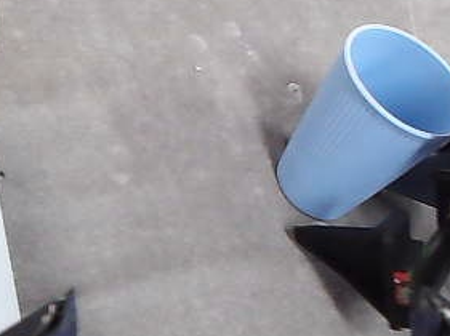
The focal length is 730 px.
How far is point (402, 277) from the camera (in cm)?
39.8
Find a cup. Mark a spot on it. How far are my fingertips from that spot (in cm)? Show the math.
Where the fingertips would meet: at (246, 315), depth: about 13.3 cm
Cup: at (365, 127), depth: about 38.8 cm
Forward = object depth - fingertip depth = 38.8 - 13.3 = 25.5 cm
Right of the fingertips: about 6.4 cm
Down from the fingertips: about -4.9 cm
Total distance = sqrt(forward^2 + right^2 + down^2) = sqrt(25.5^2 + 6.4^2 + (-4.9)^2) = 26.7 cm
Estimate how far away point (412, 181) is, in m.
0.434
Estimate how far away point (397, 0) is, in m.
0.673
